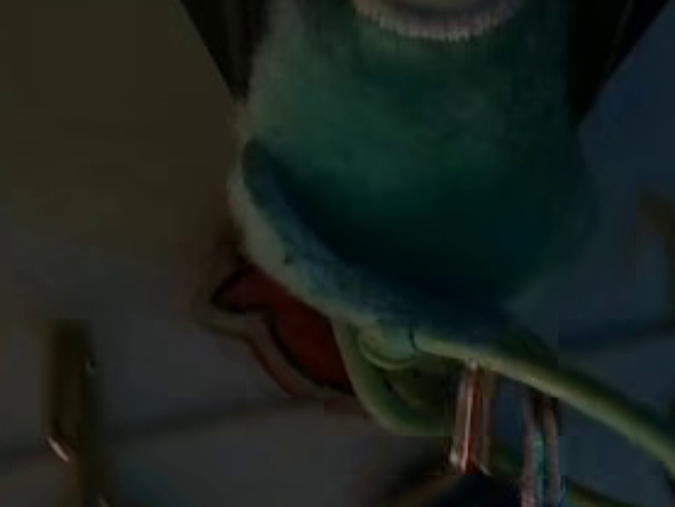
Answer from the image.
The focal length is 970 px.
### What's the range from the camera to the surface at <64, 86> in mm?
113 millimetres

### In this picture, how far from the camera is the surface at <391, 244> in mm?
77 millimetres

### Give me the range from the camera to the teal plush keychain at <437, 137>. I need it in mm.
72 millimetres

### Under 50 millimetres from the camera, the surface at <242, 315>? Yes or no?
No

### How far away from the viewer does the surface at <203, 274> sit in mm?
115 millimetres

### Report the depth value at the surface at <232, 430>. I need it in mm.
114 millimetres

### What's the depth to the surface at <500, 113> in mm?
72 millimetres

